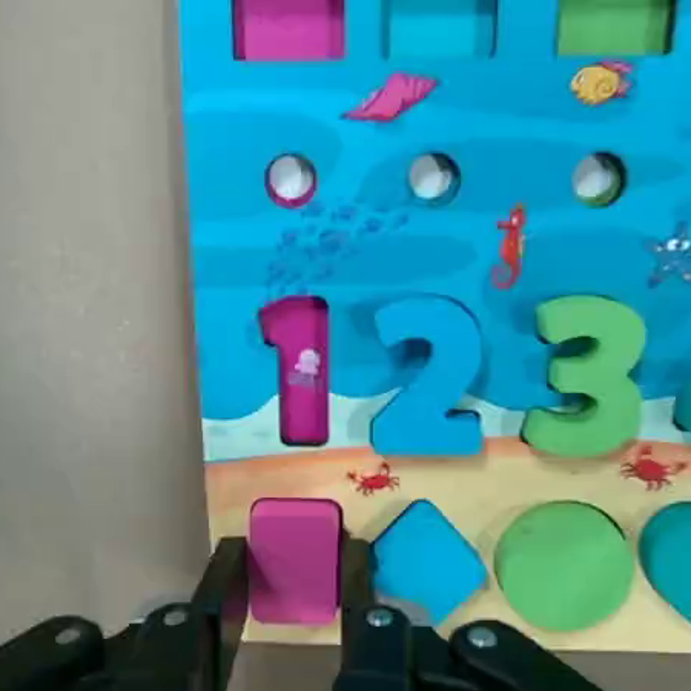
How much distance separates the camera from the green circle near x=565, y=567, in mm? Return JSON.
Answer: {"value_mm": 152}
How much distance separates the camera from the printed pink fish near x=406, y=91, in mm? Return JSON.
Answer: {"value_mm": 129}
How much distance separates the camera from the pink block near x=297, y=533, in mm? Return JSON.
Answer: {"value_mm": 148}
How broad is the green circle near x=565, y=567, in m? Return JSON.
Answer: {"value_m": 0.033}
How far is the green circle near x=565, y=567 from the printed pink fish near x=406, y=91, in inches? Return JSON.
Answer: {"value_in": 4.8}
